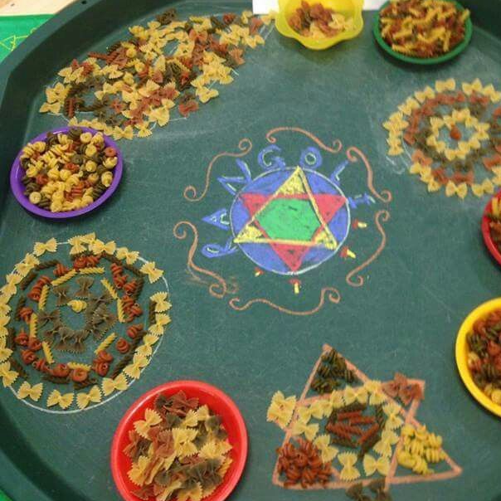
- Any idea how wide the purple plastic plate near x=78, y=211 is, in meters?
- 0.17 meters
